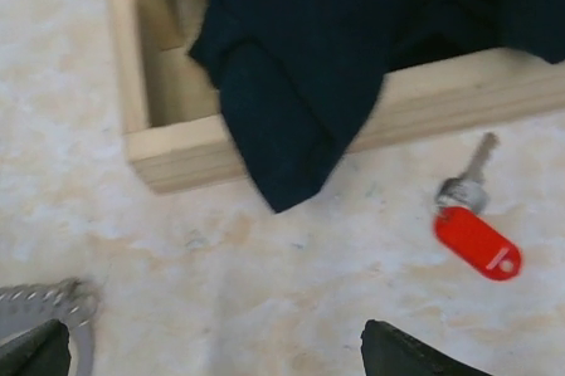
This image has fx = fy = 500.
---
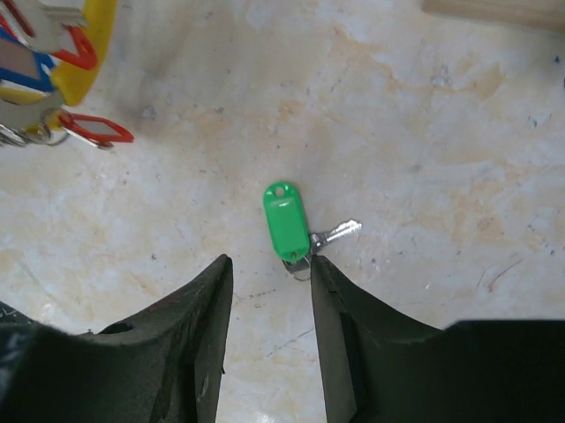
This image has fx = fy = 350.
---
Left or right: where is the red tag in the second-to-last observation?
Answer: right
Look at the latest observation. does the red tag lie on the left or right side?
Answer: left
